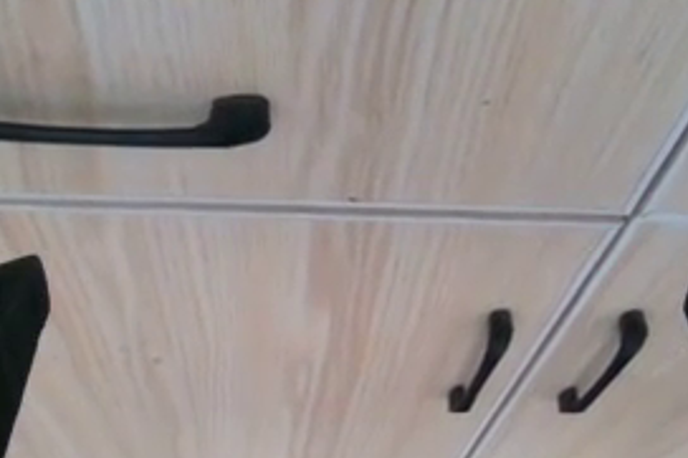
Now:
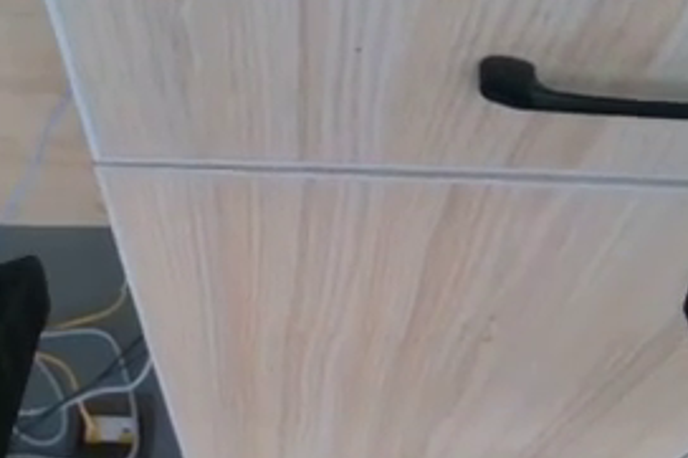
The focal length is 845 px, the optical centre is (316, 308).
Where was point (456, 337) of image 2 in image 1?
[122, 359]
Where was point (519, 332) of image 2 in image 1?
[184, 354]
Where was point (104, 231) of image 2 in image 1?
out of view
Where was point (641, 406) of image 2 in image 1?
[369, 425]
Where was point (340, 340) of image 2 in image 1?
hidden
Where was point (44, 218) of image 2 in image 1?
out of view
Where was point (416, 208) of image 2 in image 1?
out of view
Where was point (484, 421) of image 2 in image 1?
[220, 440]
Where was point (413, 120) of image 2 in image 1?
out of view
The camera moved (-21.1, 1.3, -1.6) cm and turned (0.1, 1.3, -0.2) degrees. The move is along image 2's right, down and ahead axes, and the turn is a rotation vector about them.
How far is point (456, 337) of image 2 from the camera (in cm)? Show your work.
Match in image 1: (122, 359)
Lens distortion: small
Corrected for the turn = (122, 359) rotated by (-0.1, -1.3, 0.2) degrees = (102, 360)
Parallax in x = 102 - 456 = -354 px
Pixels from centre = 102 - 316 = -214 px
Depth = (focal length * move right - pixels from centre * move ahead) / parallax = (845 * (-21.1) - (-214) * (-1.6)) / (-354) = (-17829.5 - 342.4) / (-354) = -18171.9 / (-354) = 51.3 cm
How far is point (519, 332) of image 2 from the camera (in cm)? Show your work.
Match in image 1: (184, 354)
Lens distortion: small
Corrected for the turn = (184, 354) rotated by (-0.1, -1.3, 0.2) degrees = (164, 355)
Parallax in x = 164 - 519 = -355 px
Pixels from centre = 164 - 316 = -152 px
Depth = (focal length * move right - pixels from centre * move ahead) / parallax = (845 * (-21.1) - (-152) * (-1.6)) / (-355) = (-17829.5 - 243.2) / (-355) = -18072.7 / (-355) = 50.9 cm
